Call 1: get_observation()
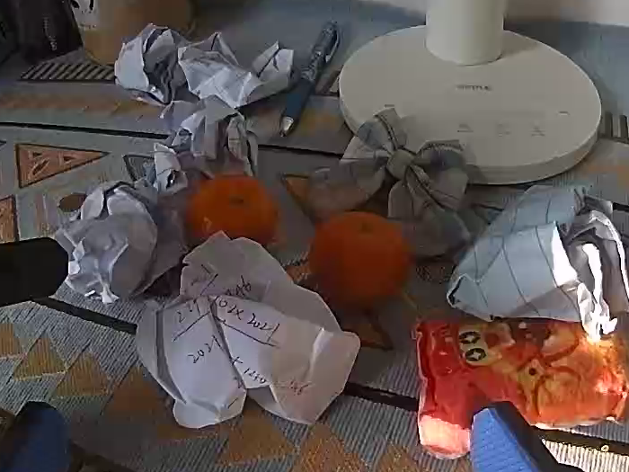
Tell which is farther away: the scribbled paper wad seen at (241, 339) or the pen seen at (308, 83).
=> The pen
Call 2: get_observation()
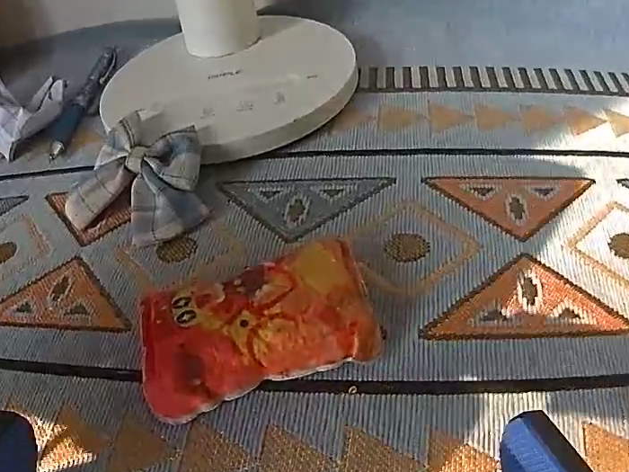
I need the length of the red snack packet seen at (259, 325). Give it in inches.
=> 3.3 inches
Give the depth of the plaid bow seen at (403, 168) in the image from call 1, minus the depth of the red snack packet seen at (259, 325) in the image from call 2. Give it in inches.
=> 2.5 inches
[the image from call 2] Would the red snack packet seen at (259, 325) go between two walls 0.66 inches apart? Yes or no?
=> No
